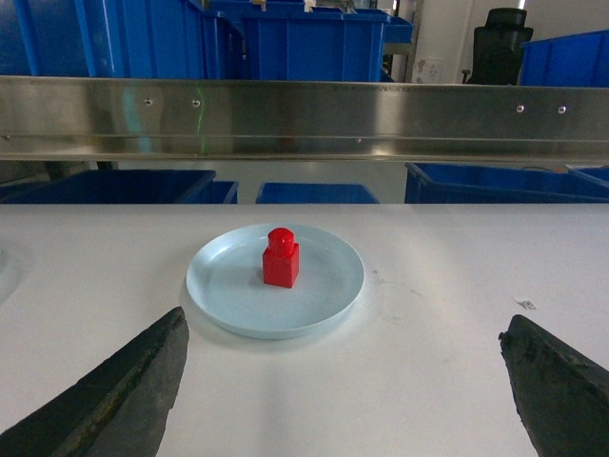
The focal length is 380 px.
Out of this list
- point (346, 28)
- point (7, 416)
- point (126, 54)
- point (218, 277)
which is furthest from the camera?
point (346, 28)

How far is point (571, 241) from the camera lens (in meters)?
0.508

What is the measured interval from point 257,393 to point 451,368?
16.0 centimetres

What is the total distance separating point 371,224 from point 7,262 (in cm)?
44.2

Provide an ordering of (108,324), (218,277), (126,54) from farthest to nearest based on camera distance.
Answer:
(126,54), (218,277), (108,324)

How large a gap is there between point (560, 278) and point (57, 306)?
21.22 inches

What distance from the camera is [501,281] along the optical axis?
1.387ft

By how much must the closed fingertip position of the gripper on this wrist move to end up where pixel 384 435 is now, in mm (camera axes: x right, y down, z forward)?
(42, 116, 163)

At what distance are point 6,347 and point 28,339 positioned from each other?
16 mm

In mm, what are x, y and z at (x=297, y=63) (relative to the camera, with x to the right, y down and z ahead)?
(-36, -415, 904)

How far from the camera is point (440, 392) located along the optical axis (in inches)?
11.61

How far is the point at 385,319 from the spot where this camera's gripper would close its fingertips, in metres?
0.273

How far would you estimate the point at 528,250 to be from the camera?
48.4cm

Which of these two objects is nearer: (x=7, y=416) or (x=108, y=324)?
(x=7, y=416)

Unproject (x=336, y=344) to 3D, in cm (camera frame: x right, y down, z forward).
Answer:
(2.1, 9.5, 33.4)

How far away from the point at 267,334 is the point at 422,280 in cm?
18.7

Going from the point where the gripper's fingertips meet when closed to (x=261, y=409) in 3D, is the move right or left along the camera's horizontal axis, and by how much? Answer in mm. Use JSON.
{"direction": "left", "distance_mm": 47}

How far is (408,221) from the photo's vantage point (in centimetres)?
53.8

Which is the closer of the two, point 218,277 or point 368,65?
point 218,277

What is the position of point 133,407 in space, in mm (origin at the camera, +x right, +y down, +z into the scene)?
(-35, 33, 73)

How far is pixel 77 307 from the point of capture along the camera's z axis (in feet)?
1.209

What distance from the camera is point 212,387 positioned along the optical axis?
0.298 m

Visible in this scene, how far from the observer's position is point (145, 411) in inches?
3.06

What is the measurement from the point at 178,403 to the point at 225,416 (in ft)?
0.130

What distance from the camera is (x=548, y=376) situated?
8.1 centimetres

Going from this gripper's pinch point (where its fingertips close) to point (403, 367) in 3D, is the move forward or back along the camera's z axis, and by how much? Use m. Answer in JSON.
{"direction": "forward", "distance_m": 0.214}

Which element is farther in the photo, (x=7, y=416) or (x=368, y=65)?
(x=368, y=65)
